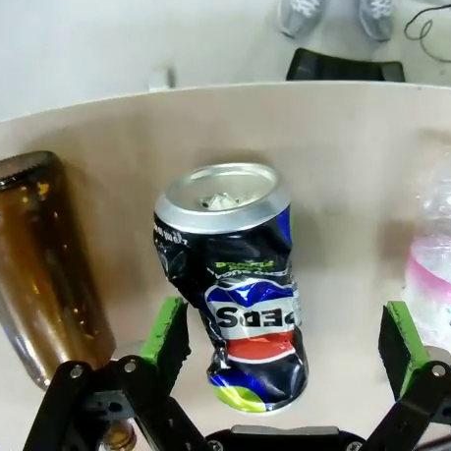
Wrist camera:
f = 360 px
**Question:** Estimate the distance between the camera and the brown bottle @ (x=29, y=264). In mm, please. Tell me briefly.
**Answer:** Looks like 122 millimeters.

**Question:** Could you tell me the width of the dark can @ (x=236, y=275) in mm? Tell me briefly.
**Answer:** 46 millimeters or so.

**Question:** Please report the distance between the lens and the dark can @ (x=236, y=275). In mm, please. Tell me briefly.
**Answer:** Looks like 130 millimeters.

